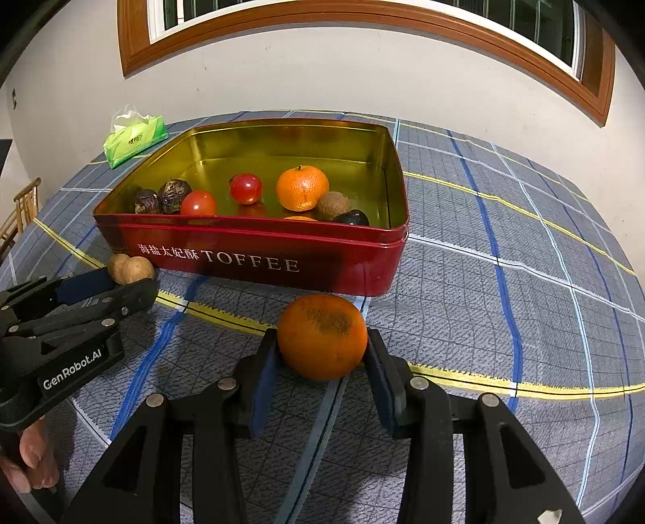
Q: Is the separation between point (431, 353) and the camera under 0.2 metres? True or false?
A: true
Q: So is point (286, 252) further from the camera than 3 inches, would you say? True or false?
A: true
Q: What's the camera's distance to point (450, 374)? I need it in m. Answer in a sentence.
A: In camera coordinates, point (450, 374) has a depth of 0.114 metres.
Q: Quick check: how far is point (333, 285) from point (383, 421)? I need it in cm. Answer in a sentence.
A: Point (333, 285) and point (383, 421) sit about 8.5 centimetres from each other.
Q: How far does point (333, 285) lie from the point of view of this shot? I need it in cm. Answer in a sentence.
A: The range from the camera to point (333, 285) is 14.3 centimetres.
